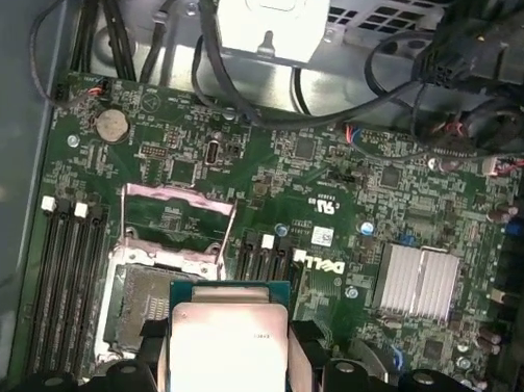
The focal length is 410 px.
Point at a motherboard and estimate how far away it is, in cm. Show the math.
Position in the image: (387, 246)
Endpoints: (34, 224), (492, 293)
Span in the image = sqrt((492 - 34)^2 + (293 - 224)^2) = 463 px
Actual span: about 30.7 cm
Depth = focal length * actual span / span in the image = 410 * 30.7 / 463 = 27.2 cm
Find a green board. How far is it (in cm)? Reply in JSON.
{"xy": [303, 181], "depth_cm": 26.9}
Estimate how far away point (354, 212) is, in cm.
27.0
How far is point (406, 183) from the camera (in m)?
0.269
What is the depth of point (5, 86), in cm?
20.5
